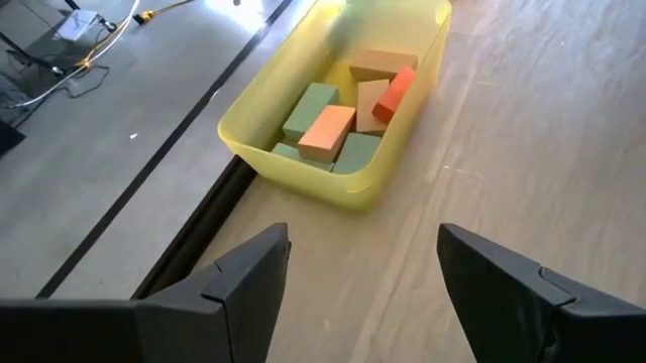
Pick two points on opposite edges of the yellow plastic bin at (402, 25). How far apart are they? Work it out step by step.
Real size: about 13.1 cm
Opposite edges: (278, 50), (415, 119)
Apparent size = sqrt((415 - 278)^2 + (119 - 50)^2) = 153 px
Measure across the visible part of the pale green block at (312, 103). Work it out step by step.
Real size: about 6.6 cm
Opposite edges: (284, 132), (332, 85)
Apparent size = sqrt((332 - 284)^2 + (132 - 85)^2) = 67 px
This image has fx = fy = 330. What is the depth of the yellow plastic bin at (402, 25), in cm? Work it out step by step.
Depth = focal length * real size / apparent size = 330 * 13.1 / 153 = 28.3 cm
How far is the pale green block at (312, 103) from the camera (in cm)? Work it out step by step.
Depth = focal length * real size / apparent size = 330 * 6.6 / 67 = 32.5 cm
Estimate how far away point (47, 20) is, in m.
2.509
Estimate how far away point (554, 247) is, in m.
0.208
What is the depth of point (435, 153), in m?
0.266
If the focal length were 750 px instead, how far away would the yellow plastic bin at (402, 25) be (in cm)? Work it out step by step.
Depth = focal length * real size / apparent size = 750 * 13.1 / 153 = 64.2 cm
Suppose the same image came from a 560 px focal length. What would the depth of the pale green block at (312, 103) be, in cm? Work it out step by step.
Depth = focal length * real size / apparent size = 560 * 6.6 / 67 = 55.2 cm
